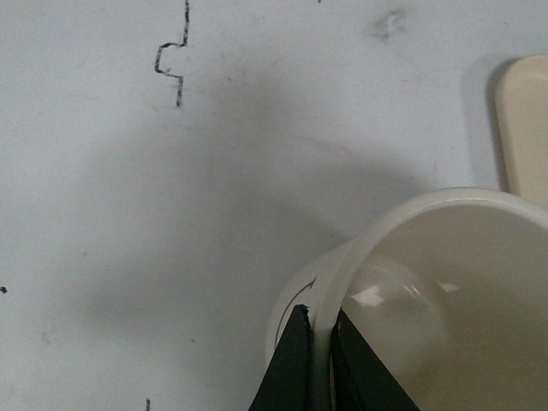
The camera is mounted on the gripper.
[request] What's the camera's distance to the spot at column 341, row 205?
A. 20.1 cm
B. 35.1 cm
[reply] A.
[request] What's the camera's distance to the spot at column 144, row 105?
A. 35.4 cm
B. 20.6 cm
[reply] B.
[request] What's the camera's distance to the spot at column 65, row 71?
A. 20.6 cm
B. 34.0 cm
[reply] A.
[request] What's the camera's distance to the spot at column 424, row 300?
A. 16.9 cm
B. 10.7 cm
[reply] A.
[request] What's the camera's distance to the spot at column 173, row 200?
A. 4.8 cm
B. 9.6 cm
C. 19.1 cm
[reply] C.
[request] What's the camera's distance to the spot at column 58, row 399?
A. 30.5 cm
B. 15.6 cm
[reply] B.
